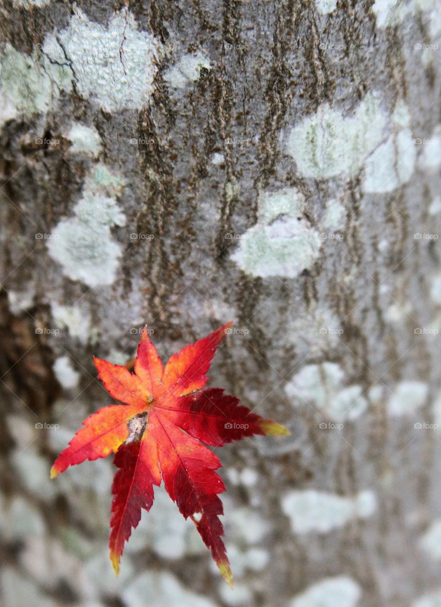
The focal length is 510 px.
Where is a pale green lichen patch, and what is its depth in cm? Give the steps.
Pixel: (91, 232)
Edges: (81, 280), (103, 165)
Size in the image = sqrt((103 - 81)^2 + (280 - 165)^2) = 117 px
Real size: about 2.9 cm
Distance from the camera = focal length * real size / size in the image = 510 * 2.9 / 117 = 12.6 cm
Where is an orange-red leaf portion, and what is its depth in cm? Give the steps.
Pixel: (166, 439)
Edges: (116, 572), (175, 354)
Size in the image = sqrt((175 - 116)^2 + (572 - 354)^2) = 226 px
Real size: about 5.2 cm
Distance from the camera = focal length * real size / size in the image = 510 * 5.2 / 226 = 11.7 cm
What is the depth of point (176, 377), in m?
0.12
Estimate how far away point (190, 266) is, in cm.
12.8
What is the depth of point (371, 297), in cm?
13.6
